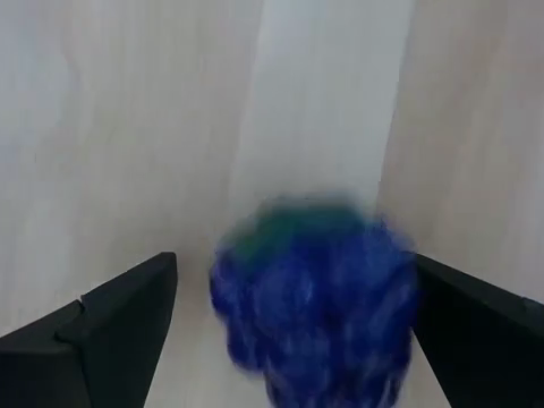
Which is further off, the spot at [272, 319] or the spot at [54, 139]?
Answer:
the spot at [54, 139]
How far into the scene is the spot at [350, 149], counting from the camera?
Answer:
12.1 cm
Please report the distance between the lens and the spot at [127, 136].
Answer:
11.7 cm
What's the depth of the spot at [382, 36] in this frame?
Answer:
12.1 cm
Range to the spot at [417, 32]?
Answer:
12.1 cm
